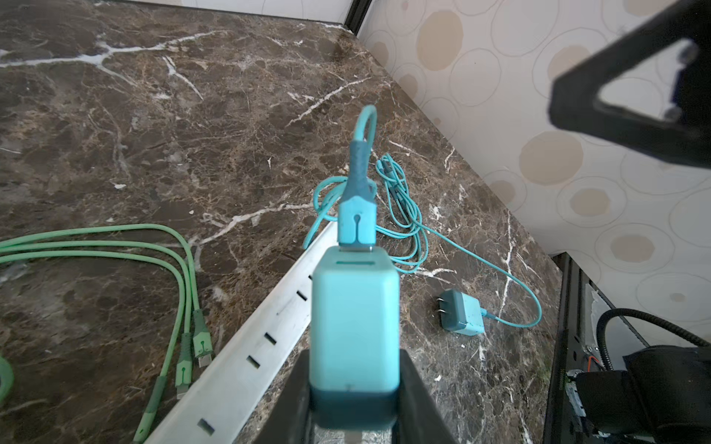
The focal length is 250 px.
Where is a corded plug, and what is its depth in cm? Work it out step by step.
Pixel: (463, 315)
Edges: (439, 306), (482, 318)
Size in pixels = √((482 − 439)² + (318 − 306)²) = 45 px
Physical size ≈ 5.2 cm
Distance from the camera = focal length × physical size ÷ size in pixels = 250 × 5.2 ÷ 45 = 28.9 cm
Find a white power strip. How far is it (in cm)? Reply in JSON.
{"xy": [208, 417], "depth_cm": 11.2}
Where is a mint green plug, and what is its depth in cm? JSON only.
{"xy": [201, 336], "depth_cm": 18.2}
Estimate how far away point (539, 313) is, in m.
0.396
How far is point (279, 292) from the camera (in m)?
0.152
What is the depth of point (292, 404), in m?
0.067
